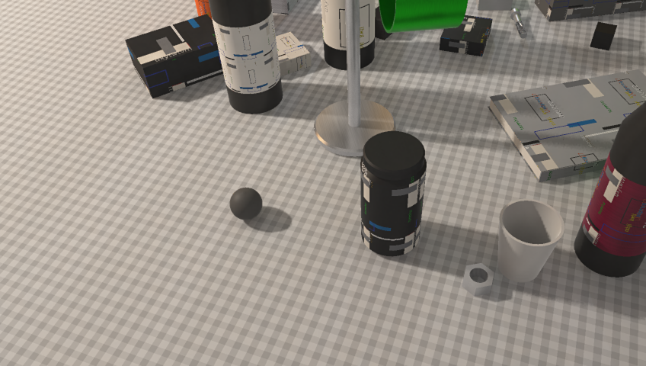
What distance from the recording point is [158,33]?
1.012 metres

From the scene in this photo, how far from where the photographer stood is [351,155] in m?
0.855

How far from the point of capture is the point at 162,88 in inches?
38.61

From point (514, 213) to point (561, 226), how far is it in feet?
0.186

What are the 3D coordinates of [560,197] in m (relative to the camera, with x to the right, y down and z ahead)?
(0.314, 0.019, 0.785)

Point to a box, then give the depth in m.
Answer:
(467, 36), 1.016 m

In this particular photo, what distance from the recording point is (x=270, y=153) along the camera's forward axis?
0.874 m

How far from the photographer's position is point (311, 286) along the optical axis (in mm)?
707

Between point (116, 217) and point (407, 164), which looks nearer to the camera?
point (407, 164)

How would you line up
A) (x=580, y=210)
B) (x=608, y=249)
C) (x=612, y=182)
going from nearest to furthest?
(x=612, y=182) < (x=608, y=249) < (x=580, y=210)

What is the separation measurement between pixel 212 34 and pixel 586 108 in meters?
0.605

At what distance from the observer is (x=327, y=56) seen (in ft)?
3.332

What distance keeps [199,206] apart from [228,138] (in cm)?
14.0

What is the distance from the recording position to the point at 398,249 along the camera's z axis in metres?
0.715

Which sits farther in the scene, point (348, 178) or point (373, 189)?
point (348, 178)

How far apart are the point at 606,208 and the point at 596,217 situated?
0.023 metres

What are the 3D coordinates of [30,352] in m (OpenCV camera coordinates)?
(-0.328, 0.190, 0.665)

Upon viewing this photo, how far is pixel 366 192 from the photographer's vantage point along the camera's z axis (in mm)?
669
